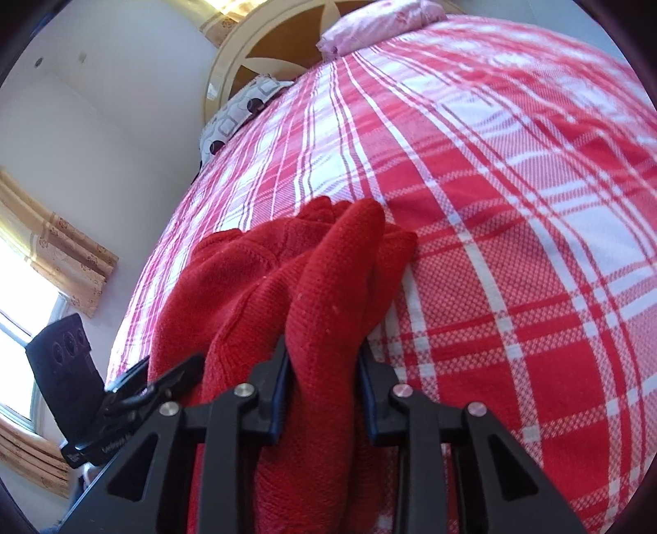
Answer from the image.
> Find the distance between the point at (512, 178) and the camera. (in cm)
Around 11.6 cm
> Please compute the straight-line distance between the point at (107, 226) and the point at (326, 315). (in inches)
Around 74.7 in
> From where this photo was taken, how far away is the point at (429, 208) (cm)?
Around 14.5 cm
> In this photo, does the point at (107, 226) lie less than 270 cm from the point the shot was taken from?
Yes
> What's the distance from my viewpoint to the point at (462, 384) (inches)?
Around 3.4 in
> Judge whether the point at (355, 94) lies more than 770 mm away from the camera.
No
